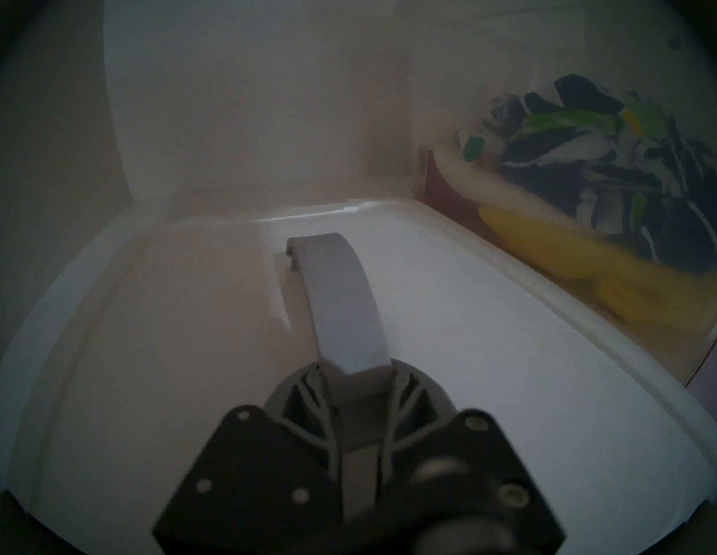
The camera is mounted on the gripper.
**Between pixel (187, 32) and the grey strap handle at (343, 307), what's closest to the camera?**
The grey strap handle at (343, 307).

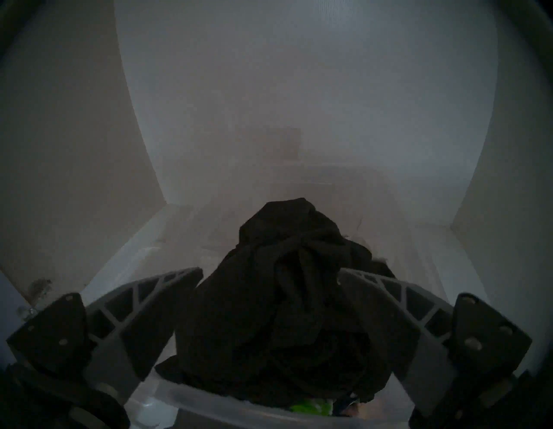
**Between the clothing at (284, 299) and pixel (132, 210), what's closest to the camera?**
The clothing at (284, 299).

